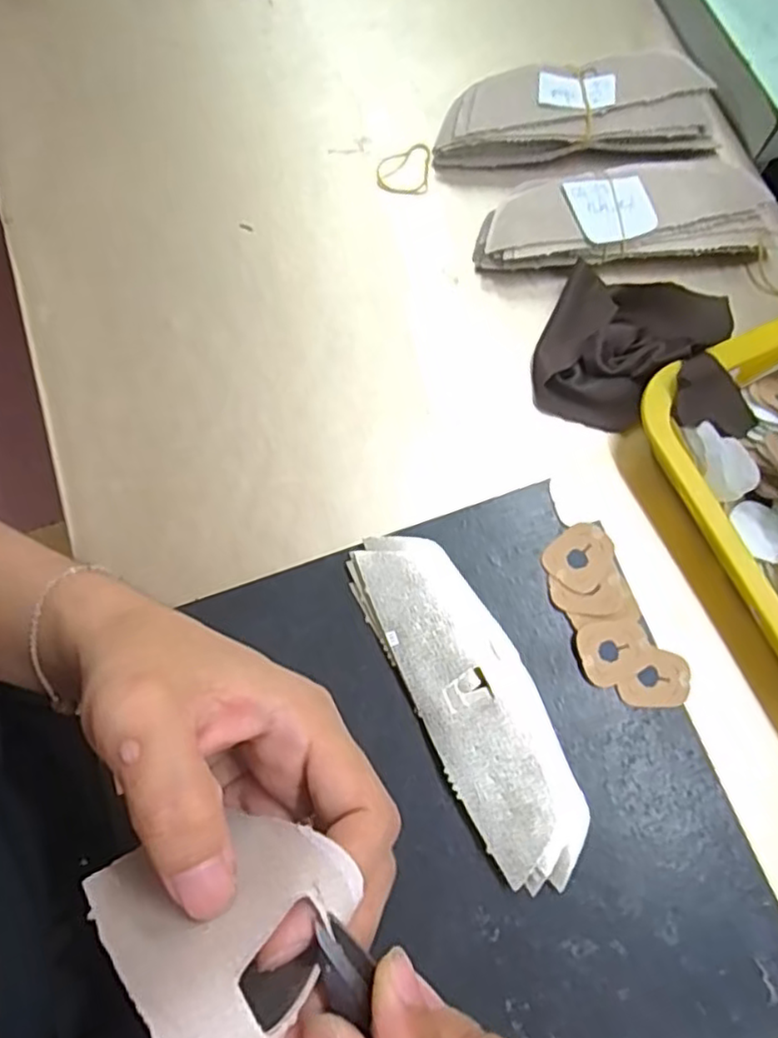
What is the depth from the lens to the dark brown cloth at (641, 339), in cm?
42.3
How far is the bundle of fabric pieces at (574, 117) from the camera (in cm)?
47.6
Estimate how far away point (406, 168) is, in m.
0.48
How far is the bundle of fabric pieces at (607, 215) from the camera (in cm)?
45.4
